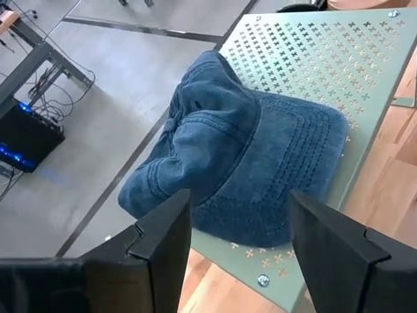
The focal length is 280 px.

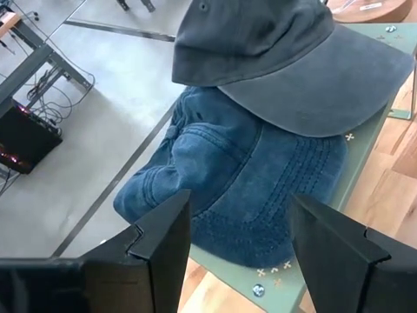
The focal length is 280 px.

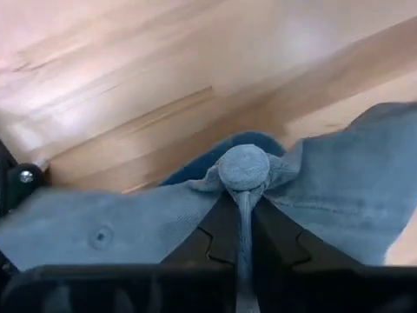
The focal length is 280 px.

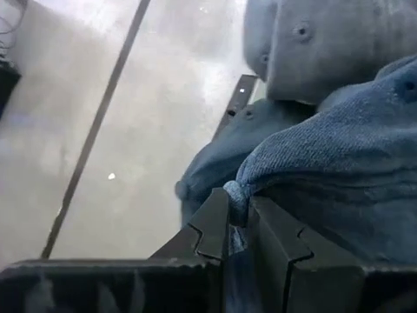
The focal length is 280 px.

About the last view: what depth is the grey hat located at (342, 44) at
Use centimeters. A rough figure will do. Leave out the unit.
12
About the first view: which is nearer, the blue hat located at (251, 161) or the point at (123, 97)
blue hat located at (251, 161)
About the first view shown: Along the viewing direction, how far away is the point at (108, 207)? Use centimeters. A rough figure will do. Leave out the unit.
187
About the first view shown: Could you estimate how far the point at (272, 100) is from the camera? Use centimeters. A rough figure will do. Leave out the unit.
28
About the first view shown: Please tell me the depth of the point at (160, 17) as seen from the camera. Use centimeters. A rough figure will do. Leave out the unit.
290
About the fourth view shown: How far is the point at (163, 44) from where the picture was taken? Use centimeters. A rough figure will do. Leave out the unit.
163
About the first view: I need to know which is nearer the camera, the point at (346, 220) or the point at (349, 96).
point at (346, 220)
